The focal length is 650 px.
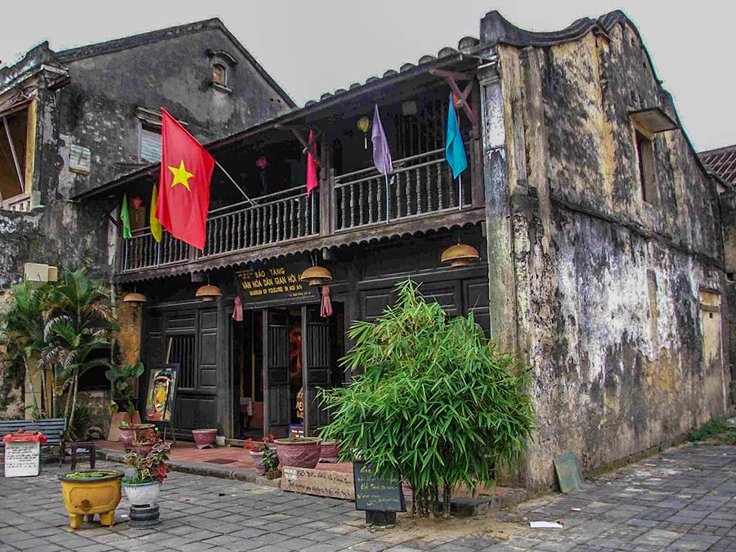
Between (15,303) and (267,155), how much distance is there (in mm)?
5440

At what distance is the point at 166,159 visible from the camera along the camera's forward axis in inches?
393

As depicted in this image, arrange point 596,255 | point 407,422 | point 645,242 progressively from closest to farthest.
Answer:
point 407,422 < point 596,255 < point 645,242

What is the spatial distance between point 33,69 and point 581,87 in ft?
34.6

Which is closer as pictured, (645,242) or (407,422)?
(407,422)

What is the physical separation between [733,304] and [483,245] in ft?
31.6

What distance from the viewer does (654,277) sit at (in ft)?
37.1

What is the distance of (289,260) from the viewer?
1097cm

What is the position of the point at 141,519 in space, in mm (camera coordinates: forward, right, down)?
(6492, -2282, 2450)

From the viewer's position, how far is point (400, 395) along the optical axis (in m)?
6.11

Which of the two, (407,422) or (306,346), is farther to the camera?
(306,346)

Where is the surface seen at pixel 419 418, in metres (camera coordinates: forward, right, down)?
(6.04, 0.49, 1.33)

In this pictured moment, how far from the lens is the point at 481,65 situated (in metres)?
7.96

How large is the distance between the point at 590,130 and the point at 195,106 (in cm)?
1001

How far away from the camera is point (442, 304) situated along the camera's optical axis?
29.4 ft

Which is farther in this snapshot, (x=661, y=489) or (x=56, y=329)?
(x=56, y=329)

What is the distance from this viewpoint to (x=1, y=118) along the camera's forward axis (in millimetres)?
13719

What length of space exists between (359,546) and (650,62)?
11.2 meters

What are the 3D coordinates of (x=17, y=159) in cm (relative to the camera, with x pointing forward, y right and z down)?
(1353, -734, -245)

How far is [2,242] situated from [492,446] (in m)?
10.2

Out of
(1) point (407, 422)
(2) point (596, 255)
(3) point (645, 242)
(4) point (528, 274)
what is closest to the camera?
(1) point (407, 422)

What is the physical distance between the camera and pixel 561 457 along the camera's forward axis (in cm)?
793

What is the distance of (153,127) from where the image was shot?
1509cm
